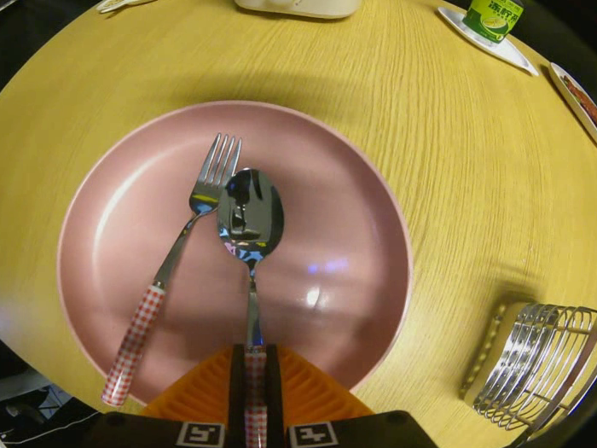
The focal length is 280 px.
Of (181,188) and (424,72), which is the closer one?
(181,188)

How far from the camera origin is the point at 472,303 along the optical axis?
0.155 metres

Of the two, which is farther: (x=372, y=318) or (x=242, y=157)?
(x=242, y=157)

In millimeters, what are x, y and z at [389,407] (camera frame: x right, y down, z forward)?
(65, 132, 136)

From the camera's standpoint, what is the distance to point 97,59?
200 mm

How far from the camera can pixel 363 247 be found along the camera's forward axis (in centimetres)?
15.5

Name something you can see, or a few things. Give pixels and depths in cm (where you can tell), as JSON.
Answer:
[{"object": "green can", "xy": [494, 10]}, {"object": "pink plate", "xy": [356, 214], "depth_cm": 15.9}, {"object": "wire cutlery holder", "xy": [539, 369]}, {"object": "fork", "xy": [177, 253], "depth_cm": 14.8}, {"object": "small dish", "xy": [586, 108]}, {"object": "spoon", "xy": [251, 219], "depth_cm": 14.9}]

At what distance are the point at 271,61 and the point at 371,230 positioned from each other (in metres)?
0.176

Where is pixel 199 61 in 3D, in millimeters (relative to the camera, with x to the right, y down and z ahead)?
(-79, -168, 195)

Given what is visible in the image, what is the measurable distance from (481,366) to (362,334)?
0.344 ft

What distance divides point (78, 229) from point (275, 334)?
0.139 metres

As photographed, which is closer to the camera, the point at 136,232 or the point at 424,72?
the point at 136,232

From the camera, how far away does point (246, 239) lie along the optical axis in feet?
0.480

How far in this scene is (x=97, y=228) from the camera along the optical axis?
0.144m

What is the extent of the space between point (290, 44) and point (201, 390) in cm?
29.0

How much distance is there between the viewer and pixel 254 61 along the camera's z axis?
0.645 feet

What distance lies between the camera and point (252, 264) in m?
0.144

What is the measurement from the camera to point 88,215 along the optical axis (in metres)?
0.137
